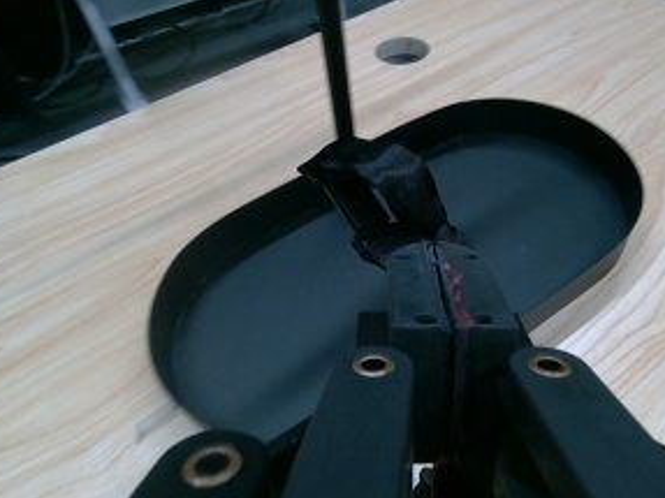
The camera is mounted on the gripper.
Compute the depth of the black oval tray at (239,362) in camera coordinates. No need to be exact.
Roughly 11 inches from the viewpoint.
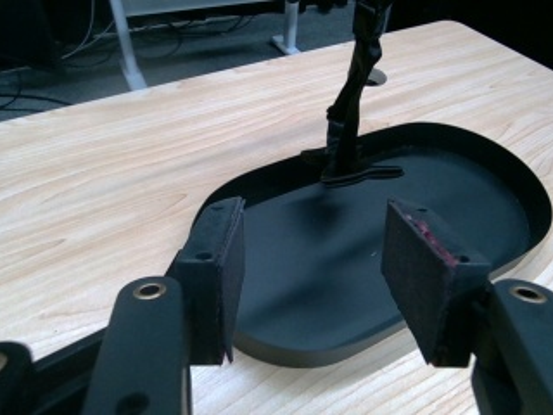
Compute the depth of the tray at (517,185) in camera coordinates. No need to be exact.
Roughly 13 inches from the viewpoint.
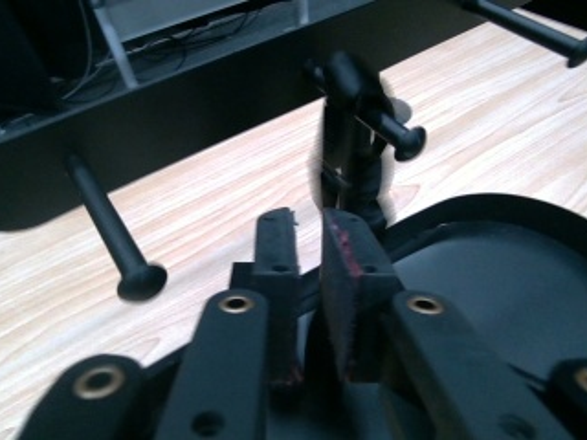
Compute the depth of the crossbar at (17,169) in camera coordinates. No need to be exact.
Roughly 3 inches from the viewpoint.
